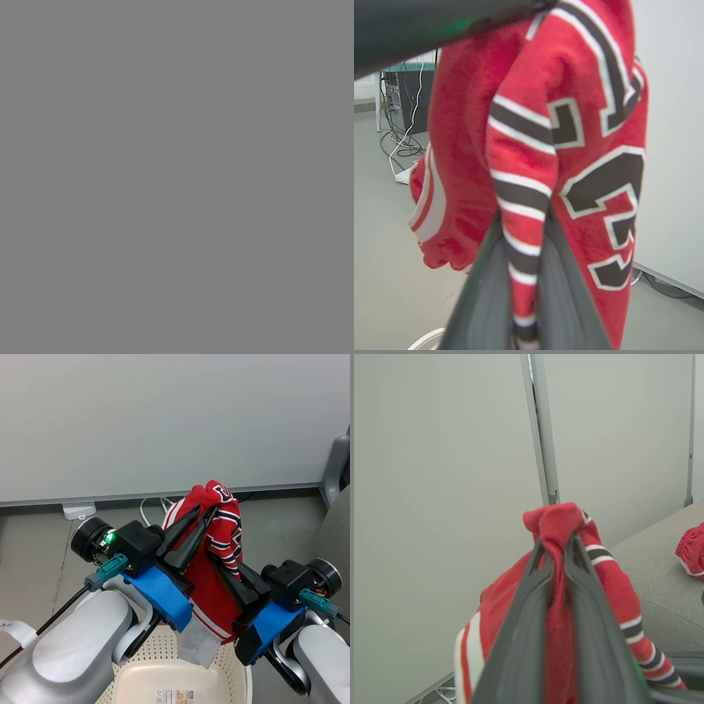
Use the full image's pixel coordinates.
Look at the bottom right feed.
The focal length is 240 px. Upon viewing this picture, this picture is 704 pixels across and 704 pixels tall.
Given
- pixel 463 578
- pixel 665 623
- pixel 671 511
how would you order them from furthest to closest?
1. pixel 671 511
2. pixel 463 578
3. pixel 665 623

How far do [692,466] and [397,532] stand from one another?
1496mm

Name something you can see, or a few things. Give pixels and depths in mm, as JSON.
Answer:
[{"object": "garment", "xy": [552, 522], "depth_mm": 92}]

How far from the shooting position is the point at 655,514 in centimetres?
123.0

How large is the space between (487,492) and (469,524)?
0.10 meters

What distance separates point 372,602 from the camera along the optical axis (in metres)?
0.60

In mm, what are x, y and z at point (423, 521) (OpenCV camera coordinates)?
(-254, -19, 627)

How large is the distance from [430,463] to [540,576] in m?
0.60

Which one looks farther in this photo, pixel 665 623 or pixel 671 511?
pixel 671 511

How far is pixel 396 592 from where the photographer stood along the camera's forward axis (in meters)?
0.63

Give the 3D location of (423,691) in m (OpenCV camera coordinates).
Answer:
(-0.293, 0.457, 0.716)

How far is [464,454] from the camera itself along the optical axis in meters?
0.64

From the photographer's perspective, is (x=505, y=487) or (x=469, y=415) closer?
(x=469, y=415)

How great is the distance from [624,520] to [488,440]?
0.73 meters

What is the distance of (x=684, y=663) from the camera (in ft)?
0.33

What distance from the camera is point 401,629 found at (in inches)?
25.59

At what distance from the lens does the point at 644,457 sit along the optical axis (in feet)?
3.48

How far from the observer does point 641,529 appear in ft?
3.88
